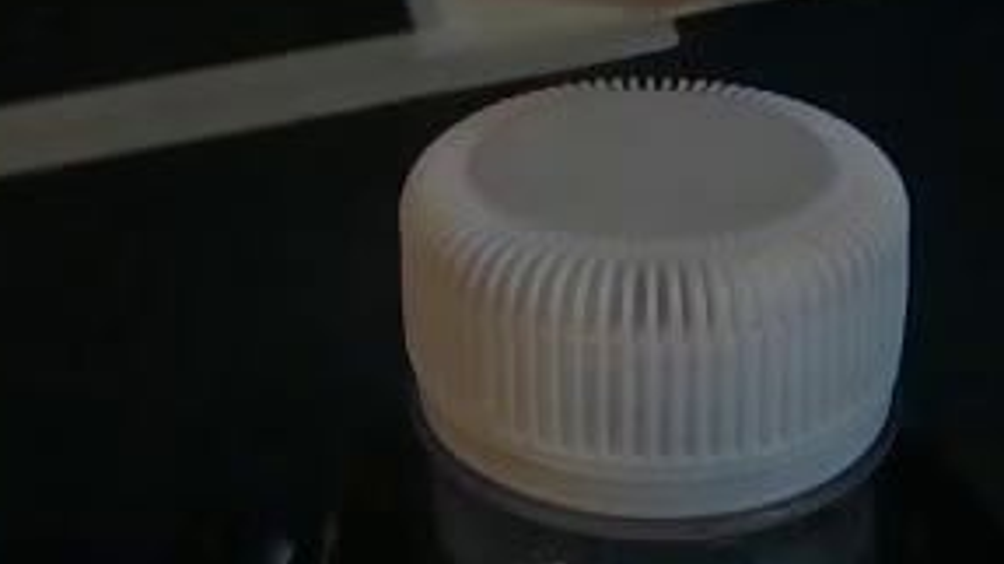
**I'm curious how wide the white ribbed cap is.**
27 millimeters

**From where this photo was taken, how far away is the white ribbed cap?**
68 millimeters

